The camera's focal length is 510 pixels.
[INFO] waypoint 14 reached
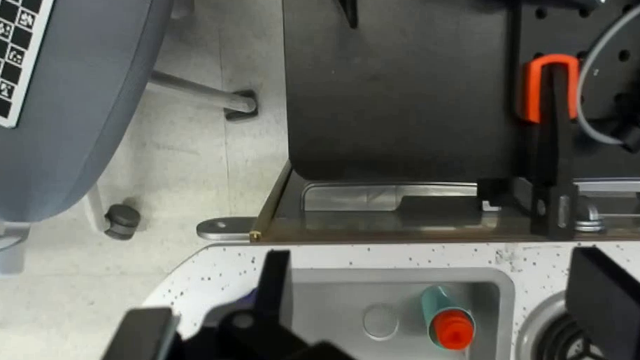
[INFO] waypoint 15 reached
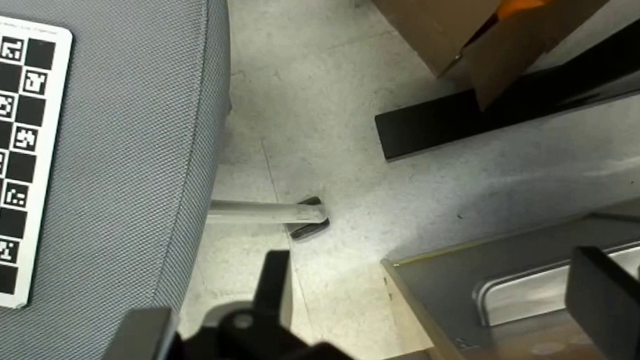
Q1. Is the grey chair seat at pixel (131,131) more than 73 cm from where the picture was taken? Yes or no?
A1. No.

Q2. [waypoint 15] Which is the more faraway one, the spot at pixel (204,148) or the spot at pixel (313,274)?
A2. spot at pixel (313,274)

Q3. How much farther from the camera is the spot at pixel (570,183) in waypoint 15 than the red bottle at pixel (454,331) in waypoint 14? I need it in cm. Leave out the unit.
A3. 36.9

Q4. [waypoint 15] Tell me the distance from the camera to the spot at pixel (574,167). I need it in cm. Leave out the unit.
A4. 83.2

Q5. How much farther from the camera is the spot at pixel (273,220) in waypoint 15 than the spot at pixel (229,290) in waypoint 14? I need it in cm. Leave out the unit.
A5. 24.1

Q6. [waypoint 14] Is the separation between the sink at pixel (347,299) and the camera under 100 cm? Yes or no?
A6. Yes.

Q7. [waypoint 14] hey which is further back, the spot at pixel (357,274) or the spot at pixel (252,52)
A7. spot at pixel (252,52)

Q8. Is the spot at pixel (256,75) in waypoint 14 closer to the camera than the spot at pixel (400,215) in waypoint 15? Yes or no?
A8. No.

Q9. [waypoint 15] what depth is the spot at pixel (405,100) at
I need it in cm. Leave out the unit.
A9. 84.6

